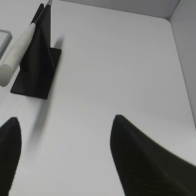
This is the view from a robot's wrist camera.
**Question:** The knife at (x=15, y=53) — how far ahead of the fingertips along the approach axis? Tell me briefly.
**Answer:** 7 inches ahead.

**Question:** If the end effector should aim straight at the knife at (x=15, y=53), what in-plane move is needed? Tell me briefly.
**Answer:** Just 3 inches to the left and 0 inches up.

